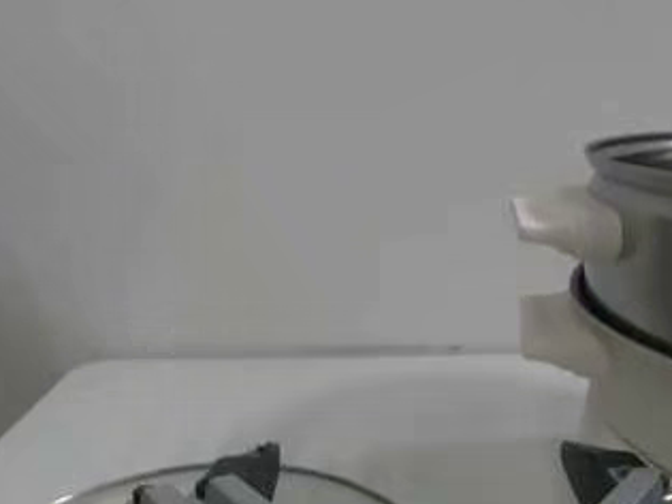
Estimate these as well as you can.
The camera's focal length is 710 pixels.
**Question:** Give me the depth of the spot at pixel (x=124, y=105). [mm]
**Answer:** 640 mm

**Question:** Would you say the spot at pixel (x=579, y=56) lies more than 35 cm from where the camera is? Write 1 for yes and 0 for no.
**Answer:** 1

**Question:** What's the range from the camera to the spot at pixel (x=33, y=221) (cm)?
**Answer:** 67.0 cm

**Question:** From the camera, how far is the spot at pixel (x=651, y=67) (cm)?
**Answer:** 60.2 cm

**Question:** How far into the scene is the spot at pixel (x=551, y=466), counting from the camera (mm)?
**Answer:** 460 mm

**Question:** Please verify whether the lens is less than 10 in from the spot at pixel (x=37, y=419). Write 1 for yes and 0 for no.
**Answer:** 0

